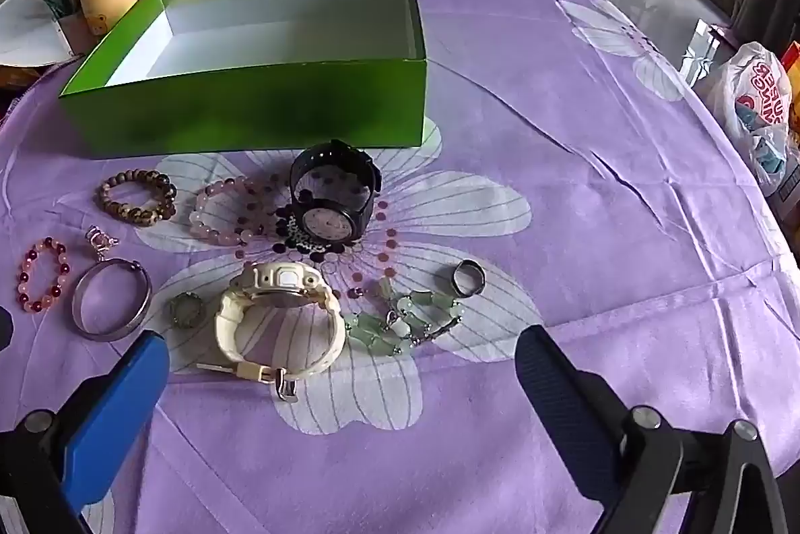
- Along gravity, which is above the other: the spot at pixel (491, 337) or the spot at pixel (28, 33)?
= spot at pixel (28, 33)
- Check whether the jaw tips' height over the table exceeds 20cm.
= nope
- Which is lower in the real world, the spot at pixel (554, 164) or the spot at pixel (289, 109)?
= spot at pixel (554, 164)
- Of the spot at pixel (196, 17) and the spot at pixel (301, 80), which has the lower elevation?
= spot at pixel (196, 17)
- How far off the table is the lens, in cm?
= 20.9
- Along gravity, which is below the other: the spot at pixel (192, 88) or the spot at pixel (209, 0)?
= spot at pixel (209, 0)
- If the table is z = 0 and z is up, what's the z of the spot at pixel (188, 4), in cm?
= 4.1
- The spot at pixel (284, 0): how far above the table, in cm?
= 3.0
